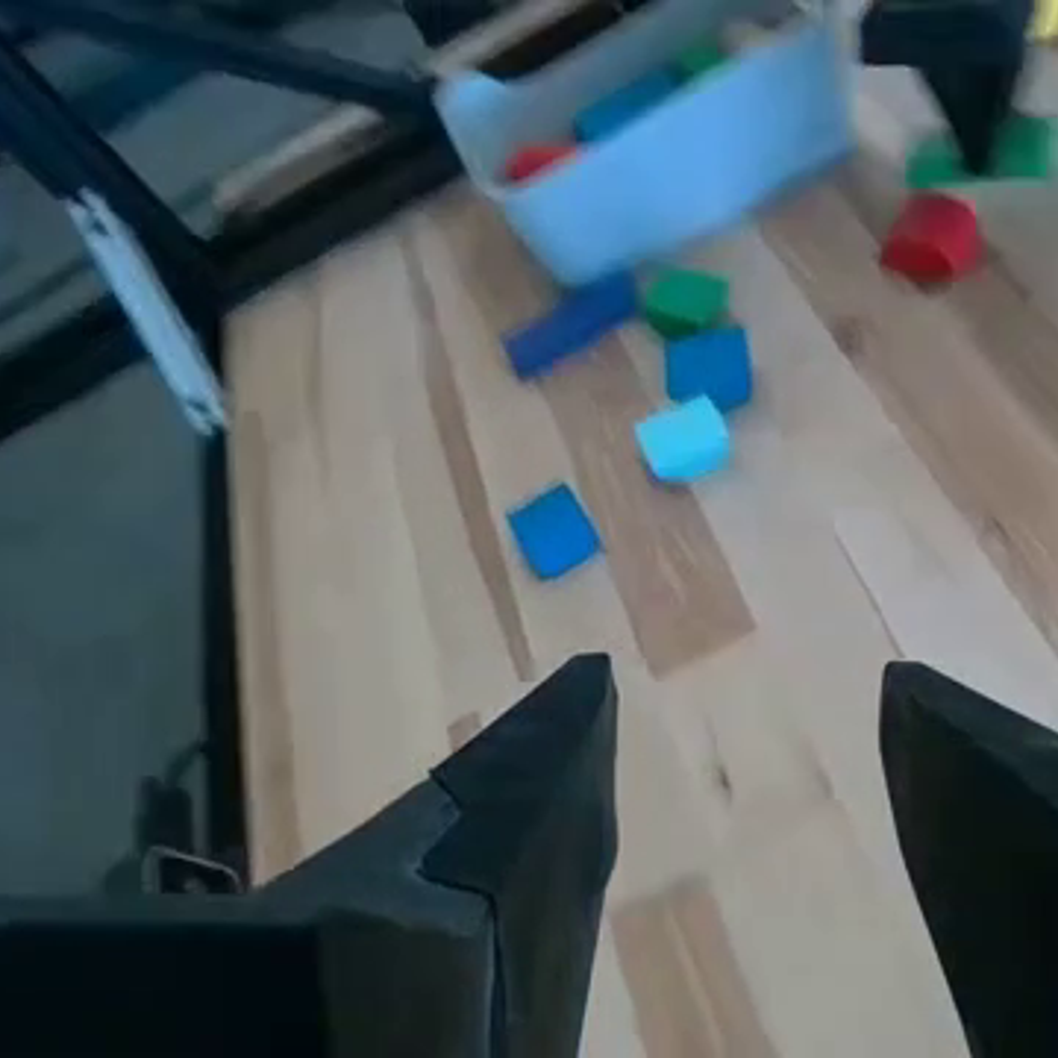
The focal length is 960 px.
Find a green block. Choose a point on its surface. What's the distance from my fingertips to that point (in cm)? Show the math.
Where the fingertips would meet: pixel (751, 698), depth: about 10.9 cm
Green block: pixel (689, 295), depth: about 45.3 cm
Ahead = object depth - fingertip depth = 45.3 - 10.9 = 34.4 cm
Right of the fingertips: about 0.4 cm
Down from the fingertips: about -13.3 cm
Distance = sqrt(ahead^2 + right^2 + down^2) = sqrt(34.4^2 + 0.4^2 + (-13.3)^2) = 36.9 cm
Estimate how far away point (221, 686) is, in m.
0.450
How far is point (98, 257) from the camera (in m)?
0.558
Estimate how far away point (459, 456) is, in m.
0.479
